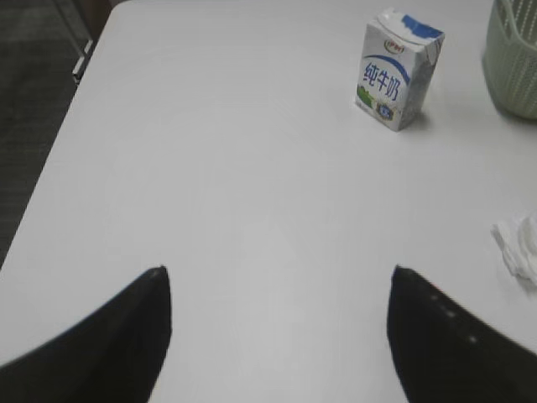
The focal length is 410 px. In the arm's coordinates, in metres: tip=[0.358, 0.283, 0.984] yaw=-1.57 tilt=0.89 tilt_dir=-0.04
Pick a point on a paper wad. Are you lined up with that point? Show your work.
Paper wad: pixel (520, 243)
Where the gripper would land, going straight down: (256, 385)
Offset right in the picture ~ 0.230 m
Offset up in the picture ~ 0.117 m
Picture right, in the arm's axes = (cos(yaw), sin(yaw)) = (cos(-1.57), sin(-1.57)) = (0.001, -1.000)
Picture up, in the arm's axes = (-sin(yaw), cos(yaw)) = (1.000, 0.001)
Move = offset right * picture right + offset up * picture up = 0.230 * (0.001, -1.000) + 0.117 * (1.000, 0.001) = (0.117, -0.230) m
New position = tip + move = (0.358, 0.283) + (0.117, -0.230) = (0.475, 0.053) m
Length of the move = sqrt(0.117**2 + (-0.230)**2) = 0.258 m
Lined up (within 0.02 m)? 0.258 >= 0.02, so no
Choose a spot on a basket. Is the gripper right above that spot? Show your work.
Basket: pixel (513, 59)
Where the gripper would land, going straight down: (256, 385)
Offset right in the picture ~ 0.241 m
Offset up in the picture ~ 0.288 m
Picture right, in the arm's axes = (cos(yaw), sin(yaw)) = (cos(-1.57), sin(-1.57)) = (0.001, -1.000)
Picture up, in the arm's axes = (-sin(yaw), cos(yaw)) = (1.000, 0.001)
Move = offset right * picture right + offset up * picture up = 0.241 * (0.001, -1.000) + 0.288 * (1.000, 0.001) = (0.288, -0.241) m
New position = tip + move = (0.358, 0.283) + (0.288, -0.241) = (0.646, 0.042) m
Length of the move = sqrt(0.288**2 + (-0.241)**2) = 0.376 m
Lined up (within 0.02 m)? 0.376 >= 0.02, so no
